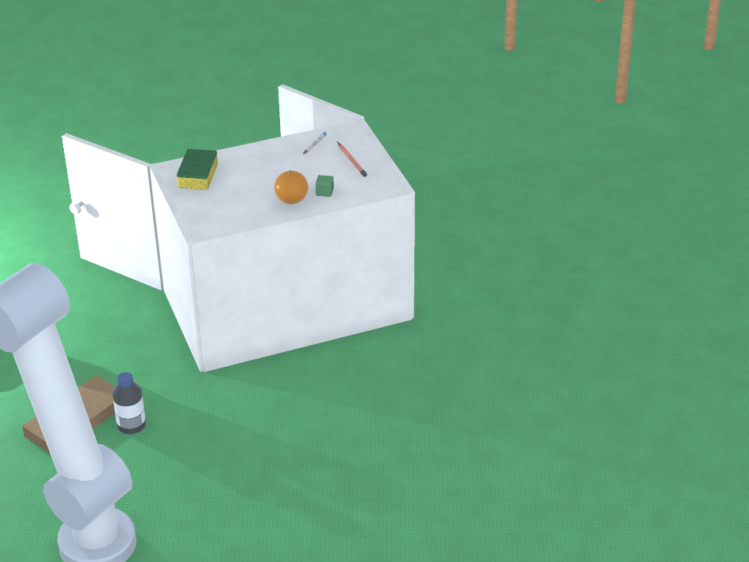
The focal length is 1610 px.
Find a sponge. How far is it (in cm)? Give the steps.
Position in the image: (197, 169)
Edges: (179, 167), (214, 170)
Size in pixels = √((214 - 179)² + (170 - 167)²) = 35 px
Actual size ≈ 7.1 cm
Distance from the camera = focal length × actual size / size in pixels = 1610 × 7.1 / 35 = 326.6 cm
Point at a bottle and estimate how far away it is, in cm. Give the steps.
Position in the image: (129, 405)
Edges: (114, 405), (142, 401)
Size in pixels = √((142 - 114)² + (405 - 401)²) = 28 px
Actual size ≈ 5.6 cm
Distance from the camera = focal length × actual size / size in pixels = 1610 × 5.6 / 28 = 322.0 cm
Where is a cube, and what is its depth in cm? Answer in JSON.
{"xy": [324, 186], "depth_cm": 321.3}
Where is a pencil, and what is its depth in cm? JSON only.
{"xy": [352, 160], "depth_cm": 331.6}
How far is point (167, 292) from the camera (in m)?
3.484
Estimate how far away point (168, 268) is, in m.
3.400
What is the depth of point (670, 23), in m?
4.435
